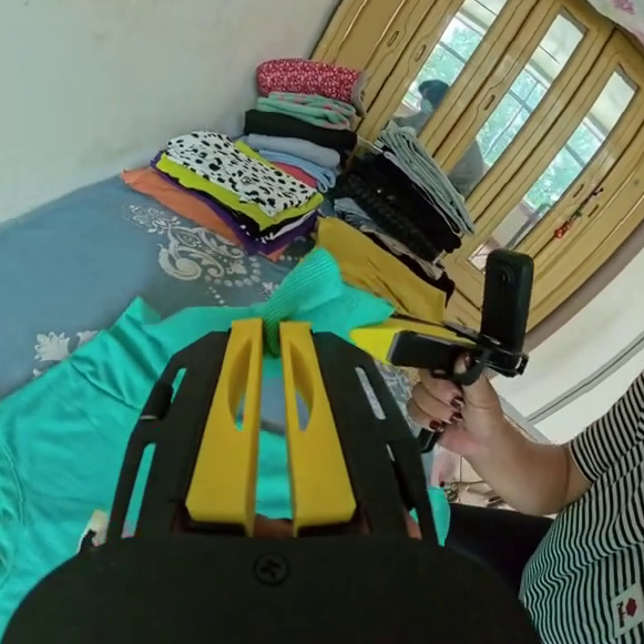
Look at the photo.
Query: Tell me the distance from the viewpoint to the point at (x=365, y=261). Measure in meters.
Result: 1.069
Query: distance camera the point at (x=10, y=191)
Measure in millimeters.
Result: 543
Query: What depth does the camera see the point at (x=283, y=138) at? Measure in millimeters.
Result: 1421
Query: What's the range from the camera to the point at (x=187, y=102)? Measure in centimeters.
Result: 107.1
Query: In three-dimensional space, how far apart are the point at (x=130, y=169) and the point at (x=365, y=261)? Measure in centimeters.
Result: 97.2
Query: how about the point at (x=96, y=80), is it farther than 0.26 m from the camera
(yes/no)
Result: Yes
